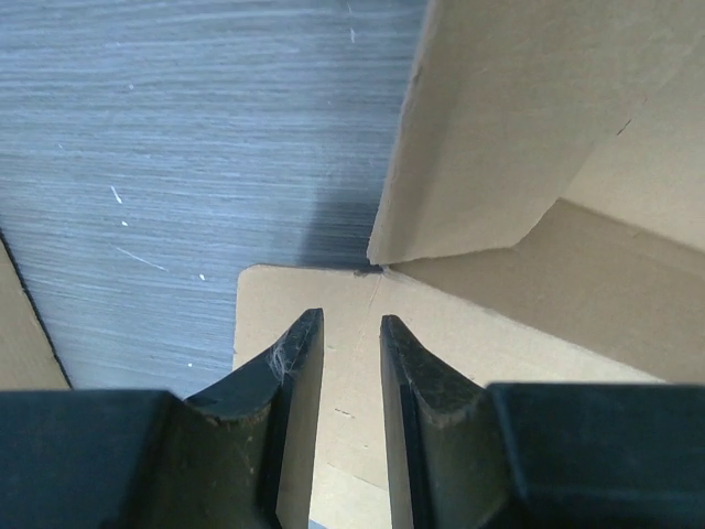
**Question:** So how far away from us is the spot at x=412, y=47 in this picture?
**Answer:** About 17 cm.

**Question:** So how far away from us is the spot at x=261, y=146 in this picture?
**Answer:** About 21 cm.

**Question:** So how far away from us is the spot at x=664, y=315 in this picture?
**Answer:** About 16 cm.

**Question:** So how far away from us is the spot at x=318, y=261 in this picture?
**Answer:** About 23 cm.

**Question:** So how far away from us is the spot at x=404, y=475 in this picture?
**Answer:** About 8 cm.

